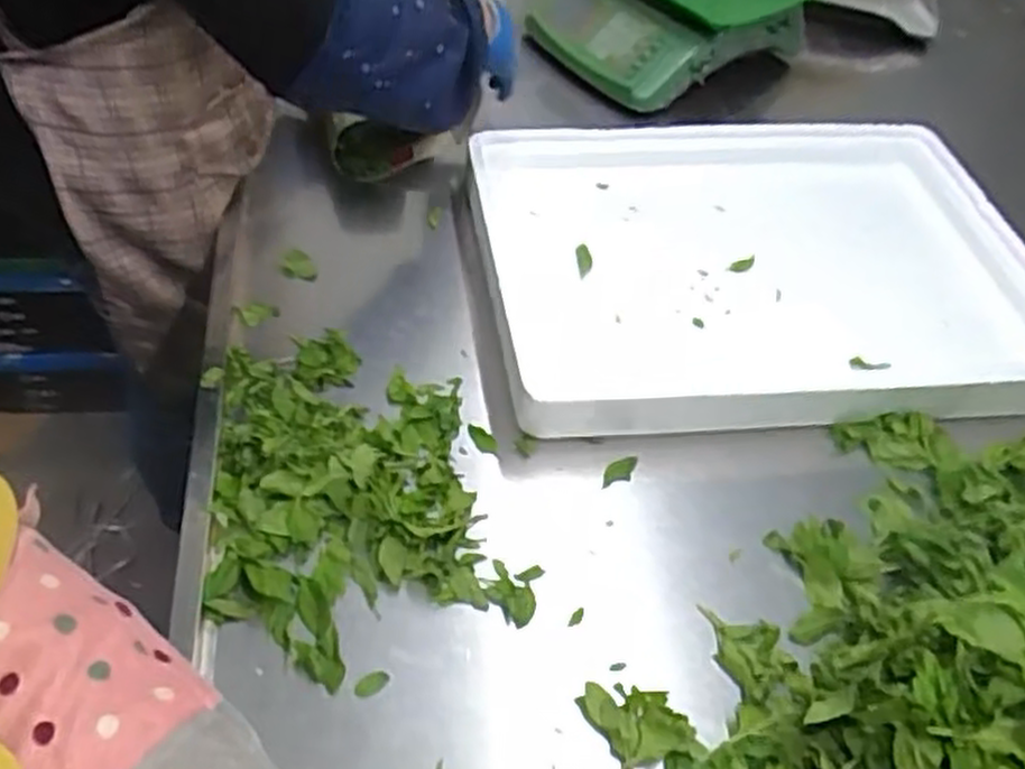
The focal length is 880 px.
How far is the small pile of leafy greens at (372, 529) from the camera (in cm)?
66.9
